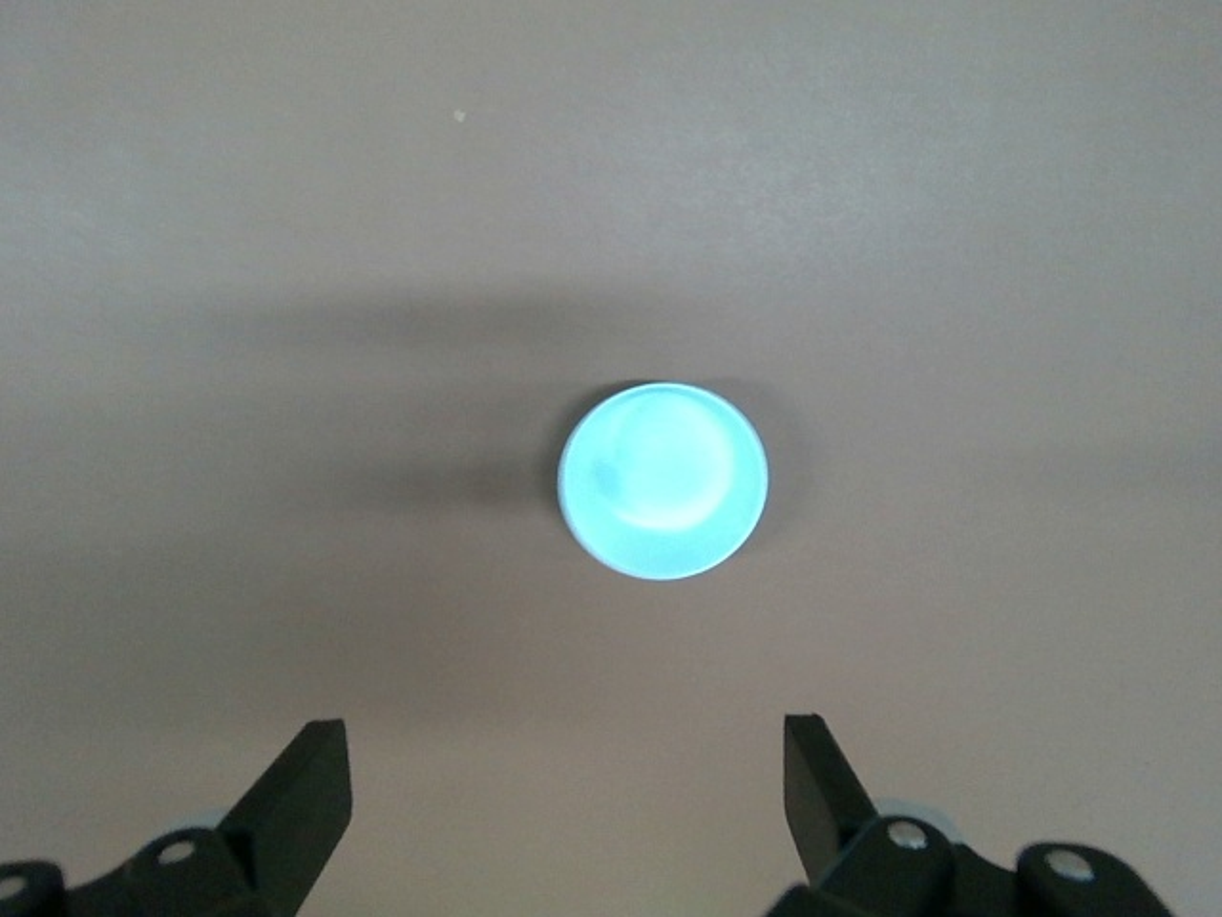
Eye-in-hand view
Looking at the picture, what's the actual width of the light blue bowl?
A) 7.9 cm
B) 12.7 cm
B)
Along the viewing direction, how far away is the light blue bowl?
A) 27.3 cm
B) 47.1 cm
B)
